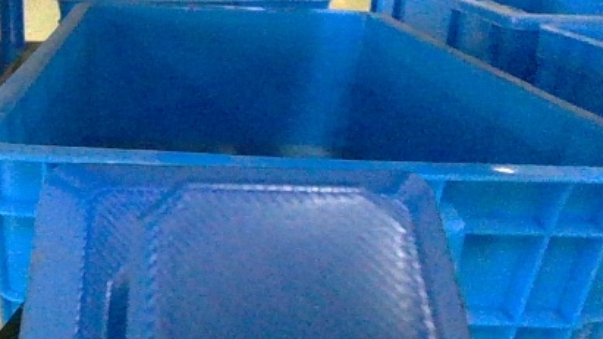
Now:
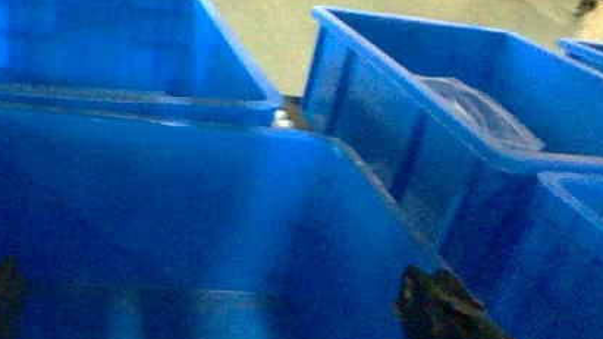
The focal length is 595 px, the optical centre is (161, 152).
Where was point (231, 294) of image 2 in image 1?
[307, 147]
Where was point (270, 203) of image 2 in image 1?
[331, 66]
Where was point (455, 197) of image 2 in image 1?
hidden
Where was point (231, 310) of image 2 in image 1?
[308, 154]
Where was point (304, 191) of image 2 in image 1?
[356, 54]
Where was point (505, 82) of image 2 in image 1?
hidden
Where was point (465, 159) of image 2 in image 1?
[489, 33]
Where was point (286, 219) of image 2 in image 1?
[345, 79]
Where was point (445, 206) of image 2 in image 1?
hidden
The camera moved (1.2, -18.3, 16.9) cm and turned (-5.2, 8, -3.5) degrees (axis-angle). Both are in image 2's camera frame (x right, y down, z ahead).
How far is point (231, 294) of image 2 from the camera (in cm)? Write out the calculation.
Same point in image 1: (307, 147)
Lens distortion: small
With the camera's turn undone = (307, 147) rotated by (5.2, -8, 3.5) degrees = (223, 100)
Shift in y = 100 - 294 = -194 px
Pixels from centre = 100 - 152 = -52 px
Depth = (focal length * move down - pixels from centre * move ahead) / shift = (595 * (-18.3) - (-52) * 16.9) / (-194) = (-10888.5 - (-878.8)) / (-194) = -10009.7 / (-194) = 51.6 cm
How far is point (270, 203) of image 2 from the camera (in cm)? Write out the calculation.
Same point in image 1: (331, 66)
Lens distortion: small
With the camera's turn undone = (331, 66) rotated by (5.2, -8, 3.5) degrees = (253, 21)
Shift in y = 21 - 203 = -182 px
Pixels from centre = 21 - 152 = -131 px
Depth = (focal length * move down - pixels from centre * move ahead) / shift = (595 * (-18.3) - (-131) * 16.9) / (-182) = (-10888.5 - (-2213.9)) / (-182) = -8674.6 / (-182) = 47.7 cm
